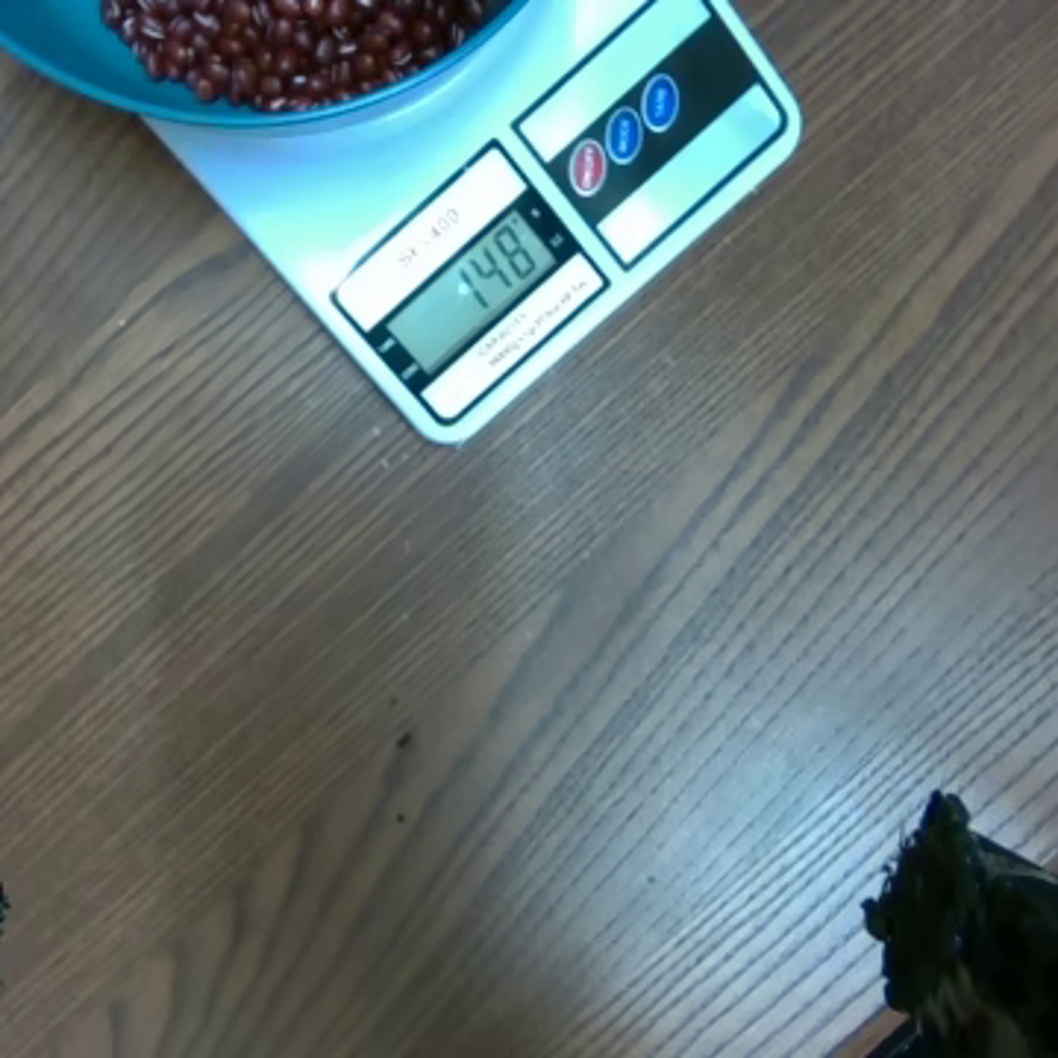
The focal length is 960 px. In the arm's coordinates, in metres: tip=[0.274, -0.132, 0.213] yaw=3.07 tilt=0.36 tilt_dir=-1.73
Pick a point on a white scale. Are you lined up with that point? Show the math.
White scale: at (468, 216)
Spot straight below the gripper: (436, 567)
Error right in the image ≈ 0.008 m
Error up in the image ≈ 0.109 m
Image right, in the arm's axes = (cos(yaw), sin(yaw)) = (cos(3.07), sin(3.07)) = (-0.997, 0.072)
Image up, in the arm's axes = (-sin(yaw), cos(yaw)) = (-0.072, -0.997)
Move = error right × image right + error up × image up = 0.008 × (-0.997, 0.072) + 0.109 × (-0.072, -0.997) = (-0.016, -0.108) m
New position = tip + move = (0.274, -0.132) + (-0.016, -0.108) = (0.258, -0.240) m
Distance to move = √((-0.016)² + (-0.108)²) = 0.109 m
Lined up (within 0.02 m)? 0.109 ≥ 0.02, so no
